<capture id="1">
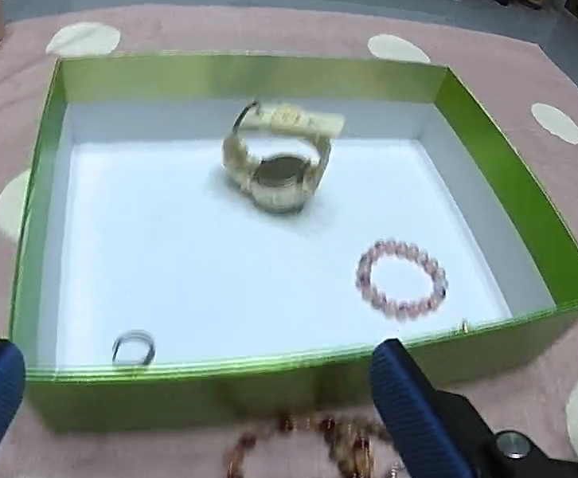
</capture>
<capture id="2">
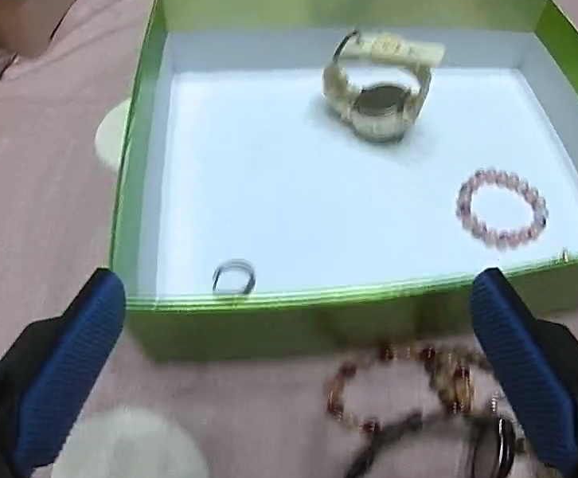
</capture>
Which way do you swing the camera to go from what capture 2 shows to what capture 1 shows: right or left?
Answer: right
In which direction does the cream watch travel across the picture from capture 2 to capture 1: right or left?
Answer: left
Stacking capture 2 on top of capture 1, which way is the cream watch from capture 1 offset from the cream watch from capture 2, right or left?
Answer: left
